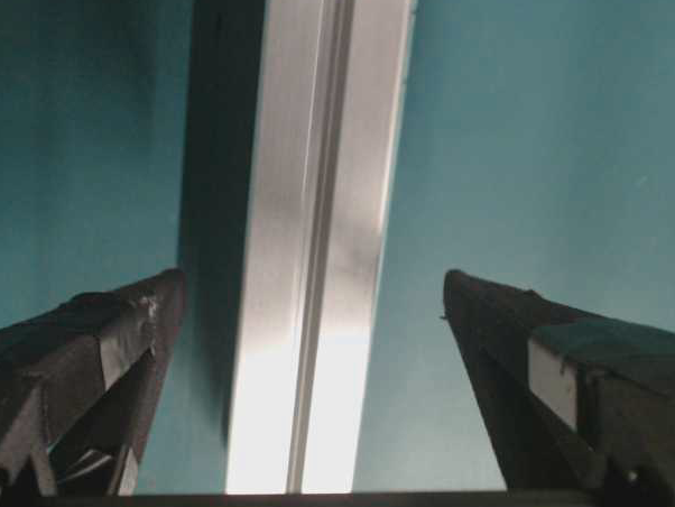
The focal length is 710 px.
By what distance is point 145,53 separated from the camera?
0.20 m

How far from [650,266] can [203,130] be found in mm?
144

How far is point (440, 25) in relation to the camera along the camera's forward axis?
0.682ft

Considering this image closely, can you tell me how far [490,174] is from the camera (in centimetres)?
21.7

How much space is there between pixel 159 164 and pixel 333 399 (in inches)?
3.36

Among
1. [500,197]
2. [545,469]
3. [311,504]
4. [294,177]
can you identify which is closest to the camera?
[311,504]

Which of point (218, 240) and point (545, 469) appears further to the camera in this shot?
point (218, 240)

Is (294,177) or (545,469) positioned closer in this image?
(545,469)

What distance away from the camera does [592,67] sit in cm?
21.2

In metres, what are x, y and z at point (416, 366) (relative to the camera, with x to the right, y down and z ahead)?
(0.025, 0.036, 0.228)

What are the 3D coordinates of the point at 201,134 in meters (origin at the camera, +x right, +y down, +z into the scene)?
(-0.040, -0.035, 0.208)

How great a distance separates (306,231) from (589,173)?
9.6cm

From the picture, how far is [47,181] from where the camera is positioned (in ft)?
0.68

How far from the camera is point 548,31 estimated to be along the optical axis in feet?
0.69

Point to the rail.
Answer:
(314, 267)

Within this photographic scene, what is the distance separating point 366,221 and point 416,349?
0.220 ft

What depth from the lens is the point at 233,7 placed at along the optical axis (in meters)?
0.20

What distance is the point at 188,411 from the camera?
223 mm
